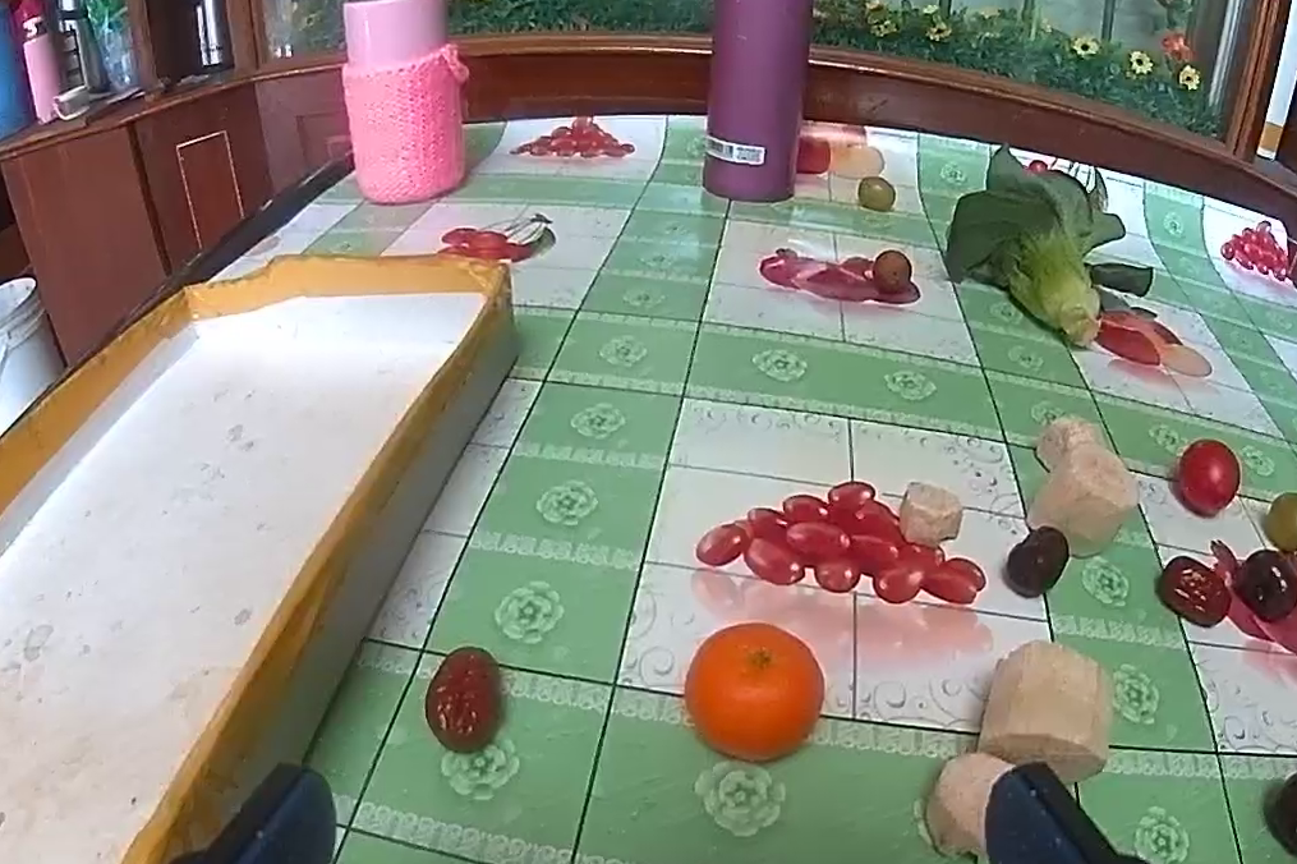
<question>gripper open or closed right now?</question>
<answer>Open, jaws wide apart.</answer>
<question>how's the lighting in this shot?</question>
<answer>Bright enough to see everything on the table, with some glare on the glossy tablecloth.</answer>
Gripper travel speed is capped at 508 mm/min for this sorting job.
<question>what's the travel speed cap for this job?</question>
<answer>The cap is 508 mm/min.</answer>
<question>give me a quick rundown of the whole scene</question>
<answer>A table with a green and white patterned cloth has fruit, a leafy green vegetable and pale cylindrical pieces scattered over it. A shallow white tray with yellow edging sits on the left, and a pink bottle in a knitted cover and a purple bottle stand at the back. Behind the table there's dark wood trim and greenery with yellow flowers.</answer>
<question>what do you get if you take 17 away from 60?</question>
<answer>60 minus 17 is 43.</answer>
<question>The orange located at 754,693 width?</question>
<answer>3.5 centimetres</answer>
